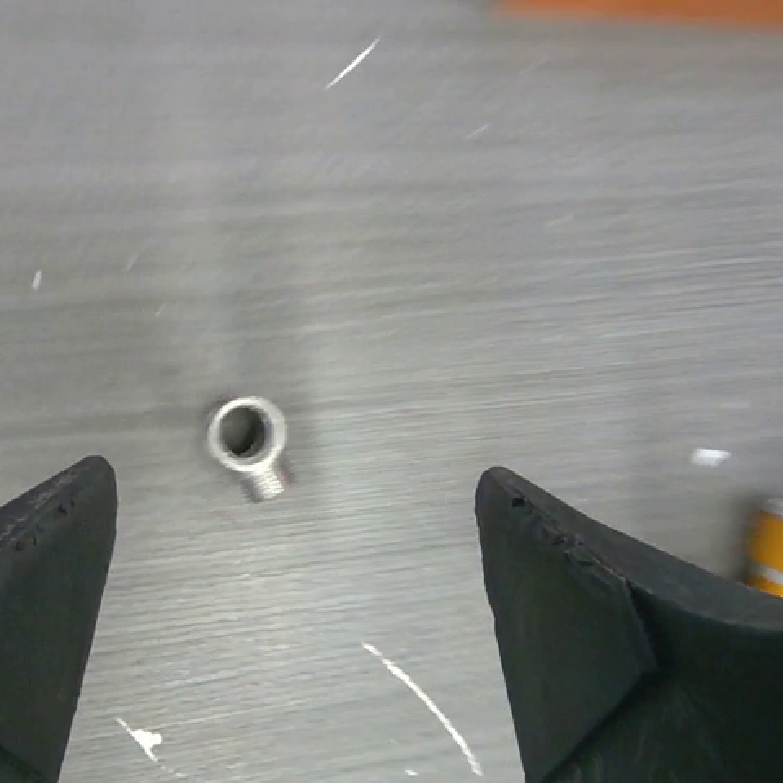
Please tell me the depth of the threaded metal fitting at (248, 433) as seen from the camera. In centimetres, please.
Approximately 29.3 centimetres.
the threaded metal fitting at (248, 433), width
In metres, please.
Approximately 0.030 metres.
